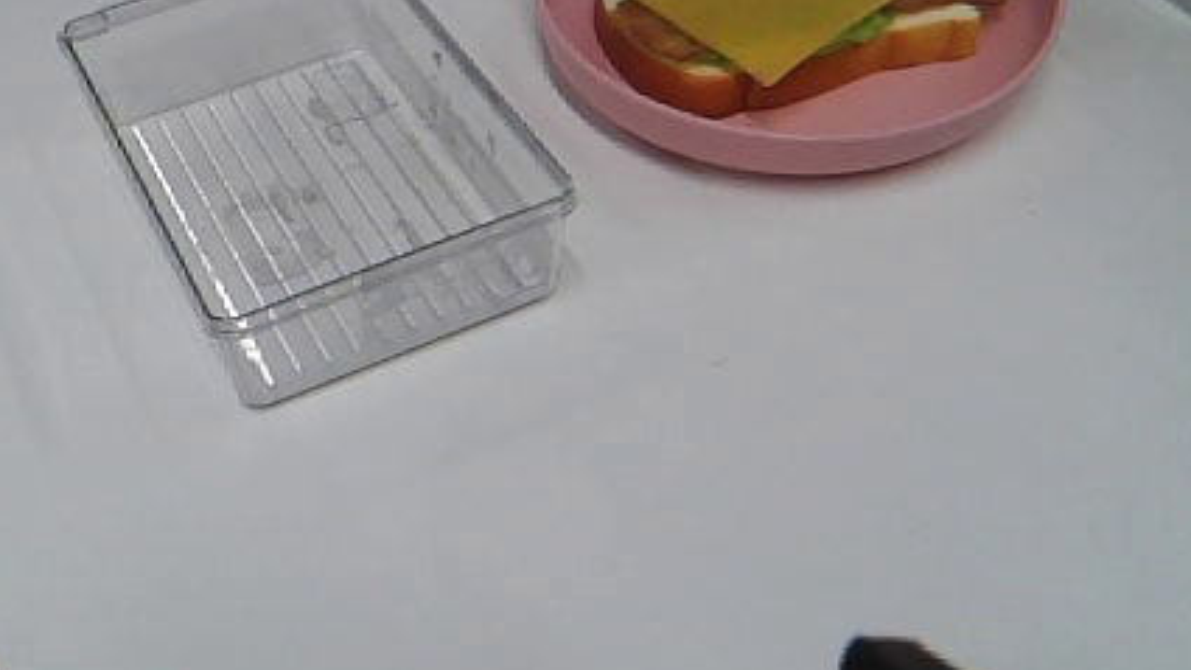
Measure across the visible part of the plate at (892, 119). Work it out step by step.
Actual span ≈ 20.5 cm
Edges: (539, 7), (1063, 7)
Span in pixels = 1063 − 539 = 524 px
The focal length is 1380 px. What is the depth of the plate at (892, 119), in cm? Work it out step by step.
Distance from the camera = focal length × actual span ÷ span in pixels = 1380 × 20.5 ÷ 524 = 54.0 cm
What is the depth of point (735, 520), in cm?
43.1
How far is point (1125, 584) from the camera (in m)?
0.41
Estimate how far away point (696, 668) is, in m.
0.40
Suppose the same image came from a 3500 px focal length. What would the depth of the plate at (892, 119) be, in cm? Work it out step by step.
Distance from the camera = focal length × actual span ÷ span in pixels = 3500 × 20.5 ÷ 524 = 136.9 cm
